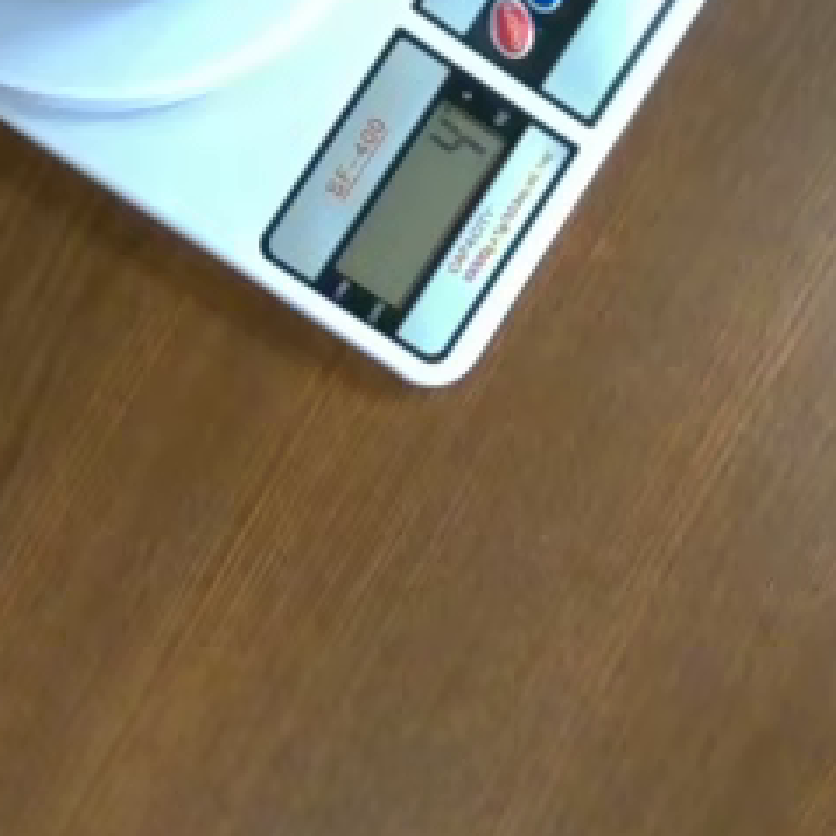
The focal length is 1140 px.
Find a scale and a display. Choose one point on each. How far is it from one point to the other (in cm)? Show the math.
Scale: pixel (351, 103), depth ~ 28.9 cm
Display: pixel (445, 169), depth ~ 29.2 cm
Difference in the image plane ~ 2.9 cm
Depth difference = 29.2 - 28.9 = 0.3 cm
Total distance = sqrt(difference in the image plane**2 + depth difference**2) = sqrt(2.9**2 + 0.3**2) = 2.9 cm
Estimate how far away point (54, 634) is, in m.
0.306
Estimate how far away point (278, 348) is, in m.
0.309
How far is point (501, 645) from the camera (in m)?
0.303
